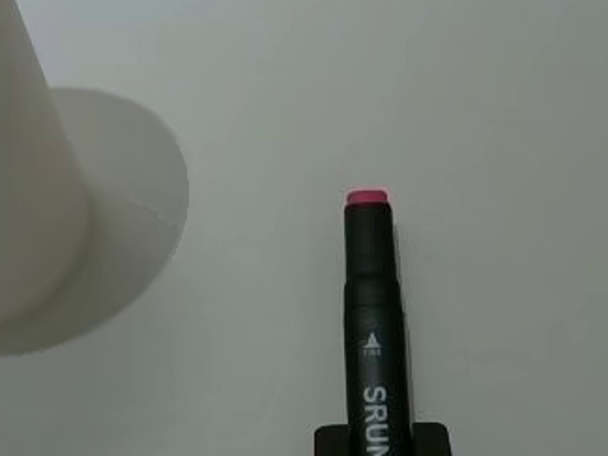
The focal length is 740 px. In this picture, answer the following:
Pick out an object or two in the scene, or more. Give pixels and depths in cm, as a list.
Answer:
- pen [373,324]: 17.3 cm

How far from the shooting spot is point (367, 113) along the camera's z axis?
24.4 cm

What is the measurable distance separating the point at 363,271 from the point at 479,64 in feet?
0.35

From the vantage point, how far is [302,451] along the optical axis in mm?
193

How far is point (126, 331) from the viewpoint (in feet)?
0.71

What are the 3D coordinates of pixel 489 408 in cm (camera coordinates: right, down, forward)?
(5.0, 4.8, 19.3)

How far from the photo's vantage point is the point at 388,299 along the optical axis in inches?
7.00

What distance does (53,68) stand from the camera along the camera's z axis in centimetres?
26.7

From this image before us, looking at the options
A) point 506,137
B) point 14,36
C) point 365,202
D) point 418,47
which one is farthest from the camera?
point 418,47

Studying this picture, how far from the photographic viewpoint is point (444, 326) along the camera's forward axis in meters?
0.21

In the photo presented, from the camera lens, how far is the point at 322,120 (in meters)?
0.24

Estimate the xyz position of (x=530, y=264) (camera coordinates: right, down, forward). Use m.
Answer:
(0.067, 0.011, 0.213)

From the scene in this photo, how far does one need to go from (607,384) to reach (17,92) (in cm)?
16.2

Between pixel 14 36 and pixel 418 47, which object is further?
pixel 418 47

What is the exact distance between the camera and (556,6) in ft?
0.85

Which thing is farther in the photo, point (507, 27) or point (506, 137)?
point (507, 27)

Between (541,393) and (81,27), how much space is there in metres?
0.20

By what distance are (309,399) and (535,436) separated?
0.06 meters
